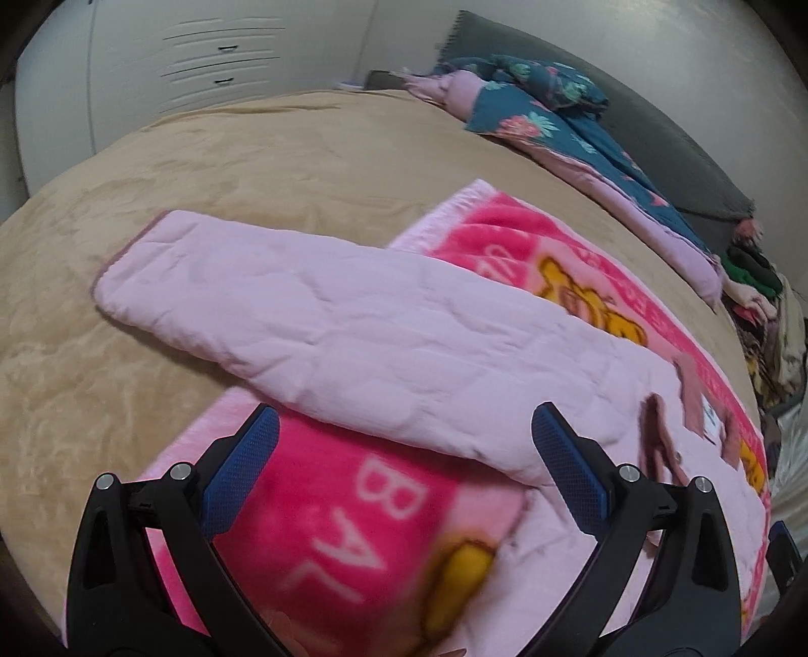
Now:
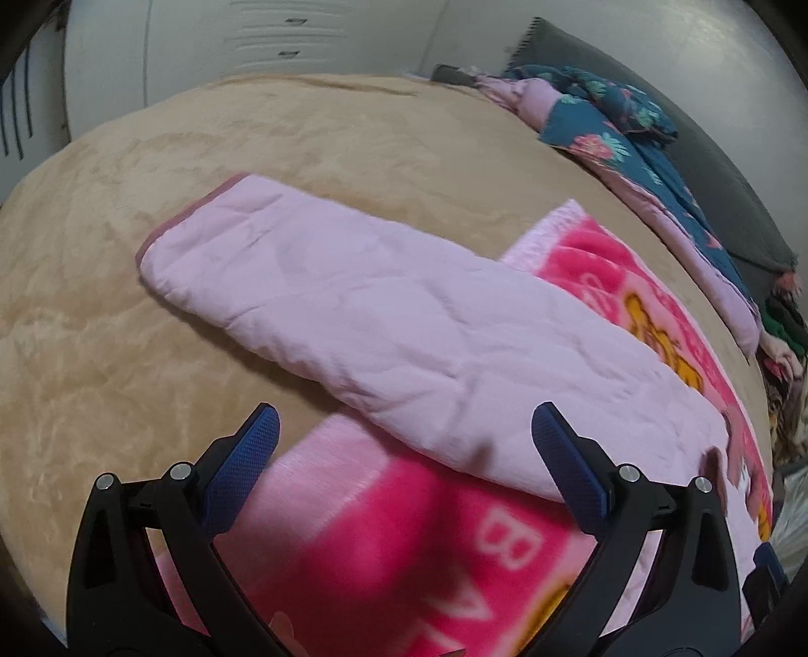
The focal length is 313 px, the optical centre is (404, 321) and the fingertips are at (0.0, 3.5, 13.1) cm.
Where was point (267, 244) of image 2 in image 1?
[183, 265]
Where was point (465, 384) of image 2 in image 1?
[322, 348]
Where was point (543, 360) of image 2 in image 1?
[402, 322]
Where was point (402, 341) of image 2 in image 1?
[269, 320]
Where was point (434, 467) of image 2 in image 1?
[306, 421]
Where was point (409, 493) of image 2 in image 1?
[287, 445]
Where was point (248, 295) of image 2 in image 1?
[165, 303]
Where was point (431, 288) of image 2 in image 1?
[303, 277]
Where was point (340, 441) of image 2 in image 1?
[234, 406]
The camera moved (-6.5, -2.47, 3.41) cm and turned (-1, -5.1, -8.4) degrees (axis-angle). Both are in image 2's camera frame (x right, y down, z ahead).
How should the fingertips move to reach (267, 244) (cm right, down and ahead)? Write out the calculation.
Match in image 1: (183, 265)
Lens distortion: too large to triangulate
Estimated depth ~ 17.7 cm
Right of the camera ~ -8.5 cm
Down from the camera ~ -4.8 cm
From the fingertips = (right, down, depth) - fingertips = (-8.5, -4.8, 17.7) - (0.0, 3.5, 13.1) = (-8.5, -8.3, 4.6) cm
Between the fingers? no
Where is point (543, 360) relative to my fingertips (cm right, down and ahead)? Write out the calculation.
Match in image 1: (402, 322)
Lens distortion: too large to triangulate
Estimated depth ~ 17.1 cm
Right of the camera ~ 8.2 cm
Down from the camera ~ 2.3 cm
From the fingertips = (right, down, depth) - fingertips = (8.2, 2.3, 17.1) - (0.0, 3.5, 13.1) = (8.2, -1.2, 4.0) cm
Between the fingers? no
